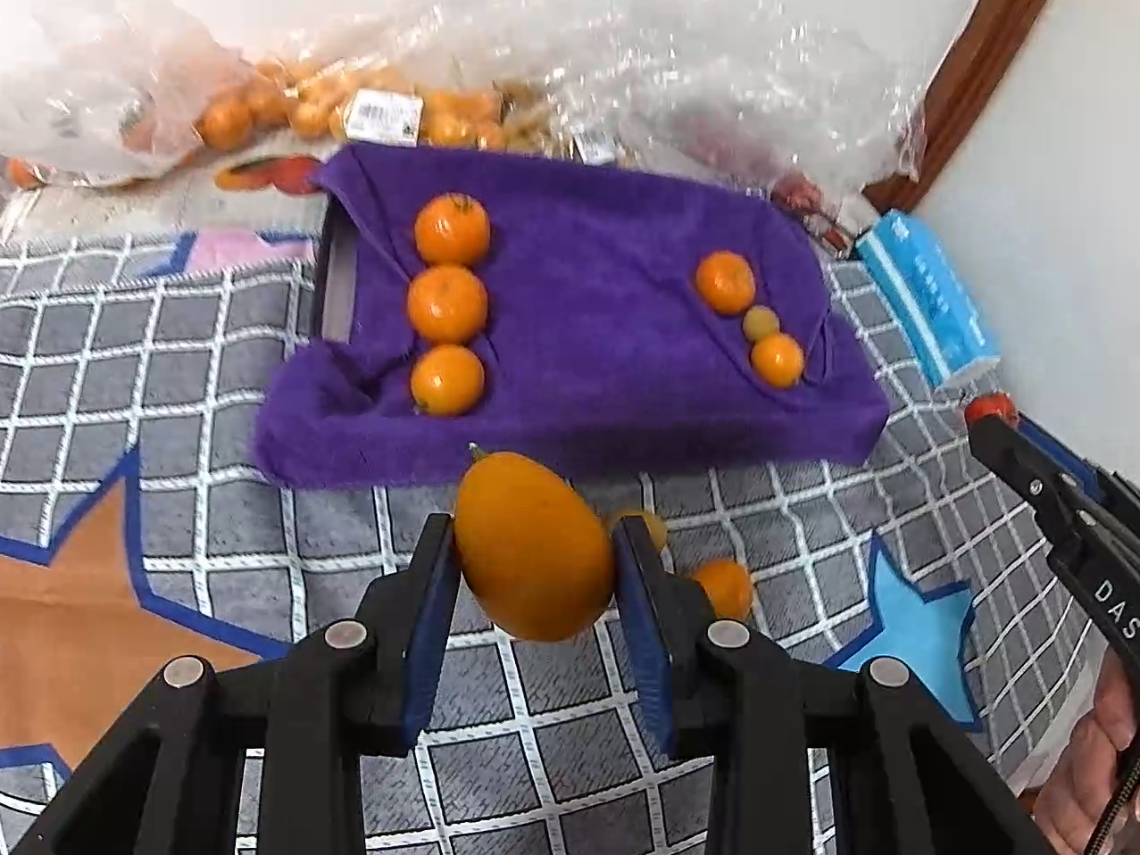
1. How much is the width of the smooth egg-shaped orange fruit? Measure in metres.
0.030 m
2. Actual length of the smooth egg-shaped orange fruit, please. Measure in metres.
0.042 m
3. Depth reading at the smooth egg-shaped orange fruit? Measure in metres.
0.104 m
